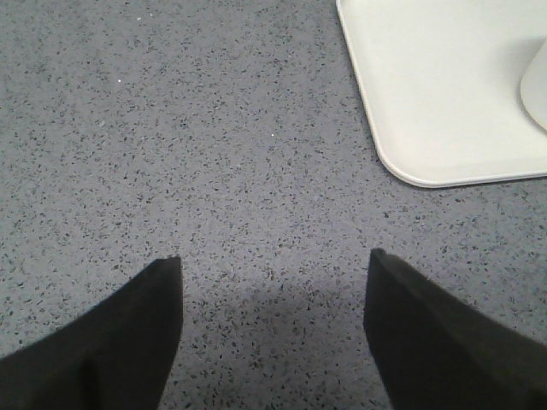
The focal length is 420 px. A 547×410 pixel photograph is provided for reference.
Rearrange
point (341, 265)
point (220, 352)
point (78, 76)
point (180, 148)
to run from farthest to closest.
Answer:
point (78, 76) > point (180, 148) > point (341, 265) > point (220, 352)

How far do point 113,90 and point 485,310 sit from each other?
30.0 centimetres

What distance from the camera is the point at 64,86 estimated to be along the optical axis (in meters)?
0.332

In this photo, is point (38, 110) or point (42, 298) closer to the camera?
point (42, 298)

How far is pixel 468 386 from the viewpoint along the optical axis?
6.3cm

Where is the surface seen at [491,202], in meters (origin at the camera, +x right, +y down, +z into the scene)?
(0.145, 0.009, 0.285)

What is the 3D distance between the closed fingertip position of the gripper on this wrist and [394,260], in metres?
0.035

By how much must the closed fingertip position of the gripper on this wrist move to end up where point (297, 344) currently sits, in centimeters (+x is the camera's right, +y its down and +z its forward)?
(1.3, 5.5, 12.3)

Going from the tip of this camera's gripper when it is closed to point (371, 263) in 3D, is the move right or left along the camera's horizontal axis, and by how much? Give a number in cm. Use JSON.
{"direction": "right", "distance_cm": 2.7}

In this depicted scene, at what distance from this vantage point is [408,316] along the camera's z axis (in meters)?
0.088

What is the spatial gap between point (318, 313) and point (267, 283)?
0.035m

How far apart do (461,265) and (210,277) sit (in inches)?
6.09

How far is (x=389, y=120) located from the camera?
316 mm

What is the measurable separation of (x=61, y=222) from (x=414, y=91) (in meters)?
0.271

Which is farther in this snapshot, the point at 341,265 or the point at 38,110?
the point at 38,110

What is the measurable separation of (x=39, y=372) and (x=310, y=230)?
8.69 inches

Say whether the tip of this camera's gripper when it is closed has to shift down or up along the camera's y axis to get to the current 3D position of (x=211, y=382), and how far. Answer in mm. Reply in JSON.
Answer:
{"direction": "down", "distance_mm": 72}

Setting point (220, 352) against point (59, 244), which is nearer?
point (220, 352)

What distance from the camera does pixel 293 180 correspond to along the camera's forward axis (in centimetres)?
29.1

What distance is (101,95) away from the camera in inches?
12.91

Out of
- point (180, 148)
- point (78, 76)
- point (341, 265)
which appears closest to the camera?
point (341, 265)

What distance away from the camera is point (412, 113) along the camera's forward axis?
1.048 feet

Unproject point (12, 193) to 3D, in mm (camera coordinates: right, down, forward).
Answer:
(-176, 4, 285)

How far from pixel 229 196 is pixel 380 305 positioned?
19.1 cm

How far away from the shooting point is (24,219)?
10.86 inches

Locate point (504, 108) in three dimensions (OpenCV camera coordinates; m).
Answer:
(0.174, -0.060, 0.322)

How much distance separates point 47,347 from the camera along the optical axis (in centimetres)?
6.9
